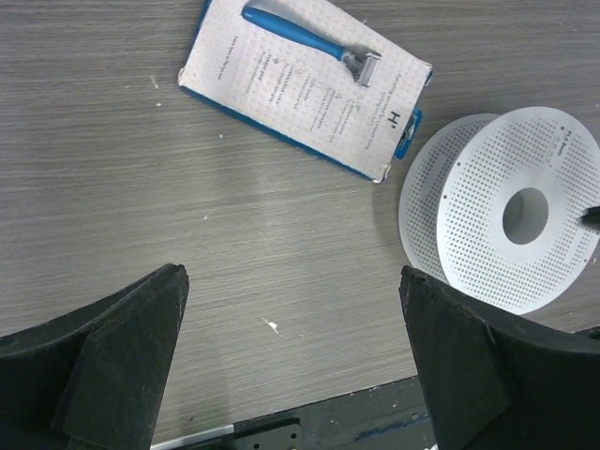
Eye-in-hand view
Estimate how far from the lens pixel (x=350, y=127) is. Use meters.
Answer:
around 0.314 m
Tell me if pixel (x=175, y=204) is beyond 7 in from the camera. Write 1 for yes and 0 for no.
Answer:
1
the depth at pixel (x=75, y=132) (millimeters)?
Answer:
around 289 mm
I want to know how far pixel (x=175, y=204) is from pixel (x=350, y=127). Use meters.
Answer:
around 0.165 m
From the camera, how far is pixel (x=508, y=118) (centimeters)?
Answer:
around 31.7 cm
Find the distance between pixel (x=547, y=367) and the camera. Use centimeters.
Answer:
around 6.2 cm
